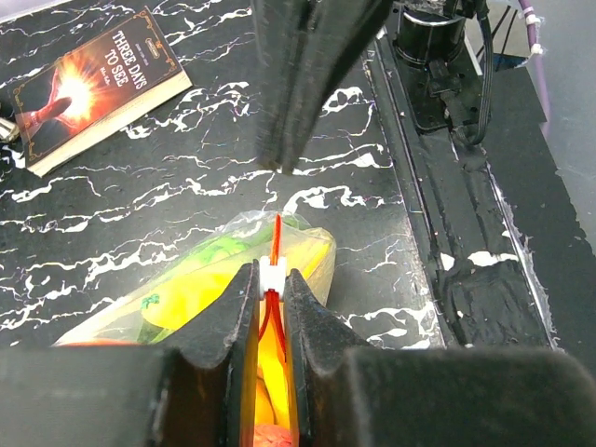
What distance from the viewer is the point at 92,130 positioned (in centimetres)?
44.3

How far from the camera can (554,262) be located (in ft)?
1.117

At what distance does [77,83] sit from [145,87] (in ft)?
0.331

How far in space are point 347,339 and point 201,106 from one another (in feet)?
1.354

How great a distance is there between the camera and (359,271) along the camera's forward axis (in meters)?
0.363

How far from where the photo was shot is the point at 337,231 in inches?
14.87

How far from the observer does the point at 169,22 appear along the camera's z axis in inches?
19.43

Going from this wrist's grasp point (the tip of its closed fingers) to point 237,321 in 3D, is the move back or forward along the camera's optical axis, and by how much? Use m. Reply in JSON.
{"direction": "back", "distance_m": 0.056}

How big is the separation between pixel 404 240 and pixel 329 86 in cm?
26.2

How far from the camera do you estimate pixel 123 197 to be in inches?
16.73

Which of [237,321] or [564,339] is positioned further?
[564,339]

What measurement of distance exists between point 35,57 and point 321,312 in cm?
59.6

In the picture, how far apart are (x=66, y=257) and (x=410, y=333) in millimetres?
351

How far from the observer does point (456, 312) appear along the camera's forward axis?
1.126 ft

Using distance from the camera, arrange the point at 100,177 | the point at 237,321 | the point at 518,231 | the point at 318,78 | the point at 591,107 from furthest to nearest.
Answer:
the point at 100,177
the point at 591,107
the point at 518,231
the point at 318,78
the point at 237,321

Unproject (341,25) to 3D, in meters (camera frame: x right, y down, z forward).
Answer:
(0.012, -0.054, 0.110)

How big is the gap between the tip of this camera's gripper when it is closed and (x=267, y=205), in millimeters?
252

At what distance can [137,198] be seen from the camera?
421mm

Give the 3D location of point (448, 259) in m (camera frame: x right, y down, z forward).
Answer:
(0.131, 0.031, 0.357)

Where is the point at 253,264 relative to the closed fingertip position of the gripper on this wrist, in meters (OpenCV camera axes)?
(-0.006, -0.006, -0.004)

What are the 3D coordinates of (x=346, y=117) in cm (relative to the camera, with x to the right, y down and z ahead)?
(4.9, -10.8, 41.4)

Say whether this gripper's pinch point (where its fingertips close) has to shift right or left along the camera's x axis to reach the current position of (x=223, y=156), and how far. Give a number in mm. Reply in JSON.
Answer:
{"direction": "left", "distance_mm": 69}

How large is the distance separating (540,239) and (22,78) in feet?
2.033

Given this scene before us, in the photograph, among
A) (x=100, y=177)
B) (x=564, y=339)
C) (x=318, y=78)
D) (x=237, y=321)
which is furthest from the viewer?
(x=100, y=177)

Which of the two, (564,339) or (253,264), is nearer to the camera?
(253,264)

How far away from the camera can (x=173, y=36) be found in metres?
0.486

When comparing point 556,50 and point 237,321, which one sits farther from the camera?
point 556,50
